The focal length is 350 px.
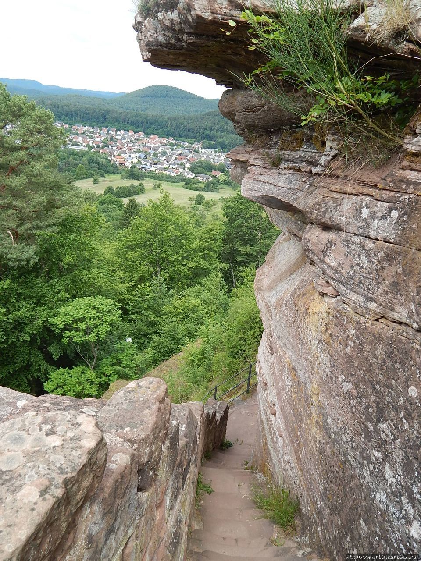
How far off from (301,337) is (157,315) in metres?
16.8

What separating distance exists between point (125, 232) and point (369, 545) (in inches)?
974

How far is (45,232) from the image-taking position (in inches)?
627

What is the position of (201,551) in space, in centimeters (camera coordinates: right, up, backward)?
(-12, -383, -494)

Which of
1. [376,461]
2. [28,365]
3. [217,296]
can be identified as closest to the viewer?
[376,461]

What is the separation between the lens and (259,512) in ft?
19.4

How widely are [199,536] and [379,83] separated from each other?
651 centimetres

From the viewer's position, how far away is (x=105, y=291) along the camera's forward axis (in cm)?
1942

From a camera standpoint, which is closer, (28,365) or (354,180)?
(354,180)

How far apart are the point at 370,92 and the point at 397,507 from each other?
4.42 metres

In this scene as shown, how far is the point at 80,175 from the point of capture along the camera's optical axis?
71.8 meters

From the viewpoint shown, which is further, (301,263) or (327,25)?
(301,263)

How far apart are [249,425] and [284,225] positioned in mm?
6871

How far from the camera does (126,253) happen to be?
81.5 ft

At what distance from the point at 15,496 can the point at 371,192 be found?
13.7 feet

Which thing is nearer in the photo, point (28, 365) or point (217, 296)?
point (28, 365)

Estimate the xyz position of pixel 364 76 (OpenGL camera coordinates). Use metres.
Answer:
(1.83, 2.42, -4.15)

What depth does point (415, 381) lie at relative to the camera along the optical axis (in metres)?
3.28

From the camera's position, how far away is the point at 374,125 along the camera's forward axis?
386cm

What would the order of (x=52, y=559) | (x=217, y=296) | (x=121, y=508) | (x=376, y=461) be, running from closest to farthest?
(x=52, y=559) < (x=121, y=508) < (x=376, y=461) < (x=217, y=296)

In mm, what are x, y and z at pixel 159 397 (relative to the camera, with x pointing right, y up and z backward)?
(-624, -1440, -4309)

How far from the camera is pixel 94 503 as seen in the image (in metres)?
2.73

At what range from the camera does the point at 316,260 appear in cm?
459
